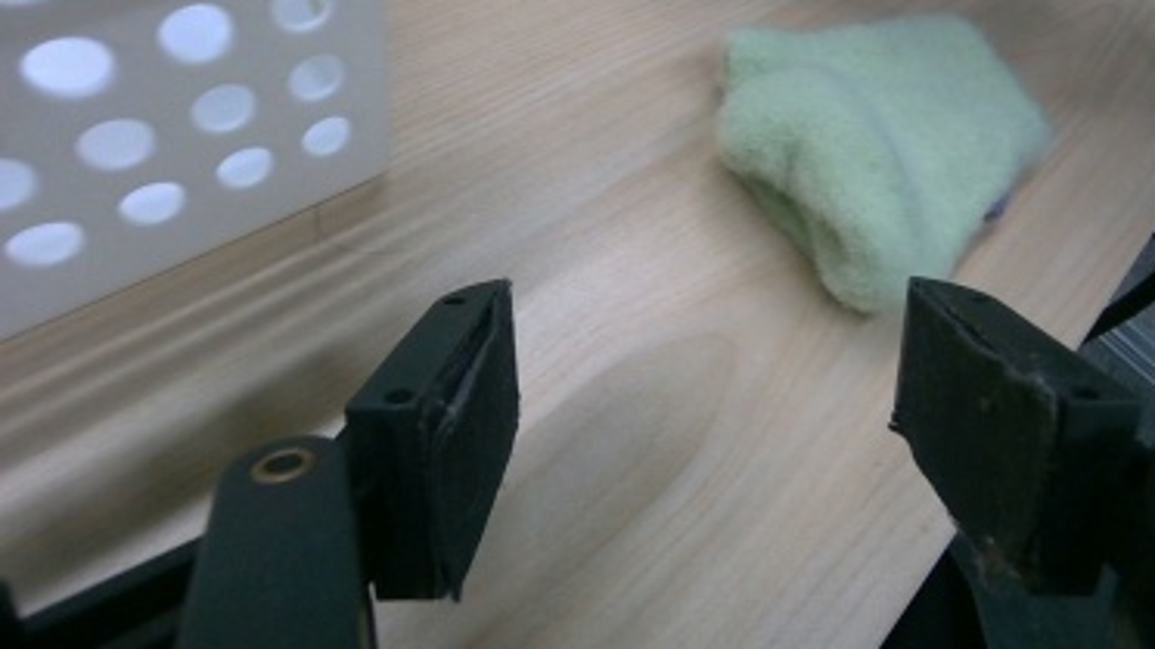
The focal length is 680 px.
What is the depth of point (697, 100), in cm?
19.1
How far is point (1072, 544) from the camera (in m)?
0.069
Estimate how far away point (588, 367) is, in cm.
14.0
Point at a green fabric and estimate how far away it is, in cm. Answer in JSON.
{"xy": [883, 128], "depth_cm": 16.3}
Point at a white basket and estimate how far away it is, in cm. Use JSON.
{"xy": [194, 79], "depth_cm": 9.7}
